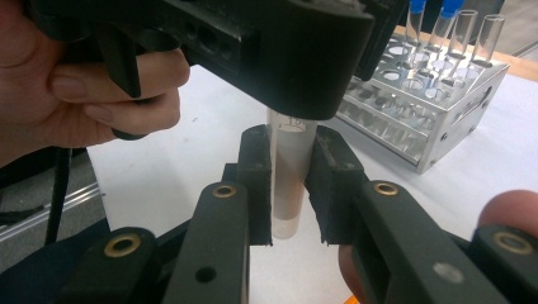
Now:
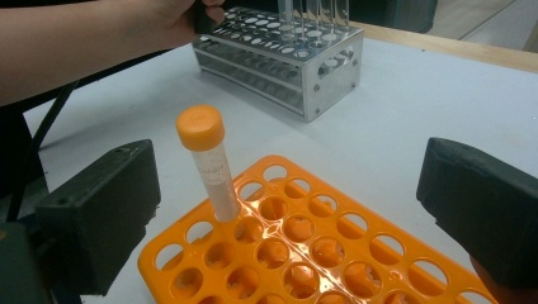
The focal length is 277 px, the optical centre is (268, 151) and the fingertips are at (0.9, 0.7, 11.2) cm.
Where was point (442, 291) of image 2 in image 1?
out of view
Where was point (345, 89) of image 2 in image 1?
[464, 134]
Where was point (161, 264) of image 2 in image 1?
out of view
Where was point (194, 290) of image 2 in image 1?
out of view
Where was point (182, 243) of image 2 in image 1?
out of view
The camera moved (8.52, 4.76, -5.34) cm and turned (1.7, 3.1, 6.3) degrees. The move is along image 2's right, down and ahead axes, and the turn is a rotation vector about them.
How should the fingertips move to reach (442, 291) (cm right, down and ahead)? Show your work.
In image 1: out of view, so can't triangulate
Depth ≈ 13.4 cm
Right of the camera ≈ 8.5 cm
Down from the camera ≈ 6.9 cm
Offset = (right, down, depth) - fingertips = (8.5, 6.9, 13.4) - (0.9, 0.7, 11.2) = (7.6, 6.2, 2.2) cm
Between the fingers? no
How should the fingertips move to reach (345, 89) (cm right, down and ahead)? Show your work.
In image 1: (464, 134)
Lens distortion: small
Corrected for the turn = (464, 134) rotated by (-1.7, -3.1, -6.3) degrees = (439, 123)
Disparity in x = 439 - 345 = 94 px
Pixels from centre = 439 - 268 = 171 px
Depth = (focal length × move right - pixels from centre × move ahead) / disparity = (277 × 8.52 - 171 × (-5.34)) / 94 = (2360.04 - (-913.14)) / 94 = 3273.18 / 94 = 34.8 cm
Right of the camera = (x - centre x) × depth / focal length = (345 - 268) × 34.8 / 277 = 9.7 cm
Down from the camera = (y - centre y) × depth / focal length = (89 - 151) × 34.8 / 277 = -7.8 cm
Offset = (right, down, depth) - fingertips = (9.7, -7.8, 34.8) - (0.9, 0.7, 11.2) = (8.8, -8.5, 23.6) cm
Between the fingers? no
